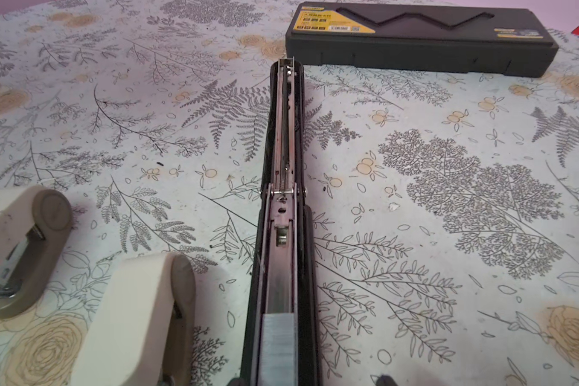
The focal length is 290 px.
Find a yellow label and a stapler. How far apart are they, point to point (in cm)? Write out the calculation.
Yellow label: pixel (314, 21), depth ≈ 28.9 cm
Stapler: pixel (132, 367), depth ≈ 9.4 cm
Offset in the image plane ≈ 24.7 cm
Depth offset = 28.9 − 9.4 = 19.5 cm
Total distance = √(offset in the image plane² + depth offset²) = √(24.7² + 19.5²) = 31.5 cm
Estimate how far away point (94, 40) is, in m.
0.340
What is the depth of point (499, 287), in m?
0.150
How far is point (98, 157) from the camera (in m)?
0.217
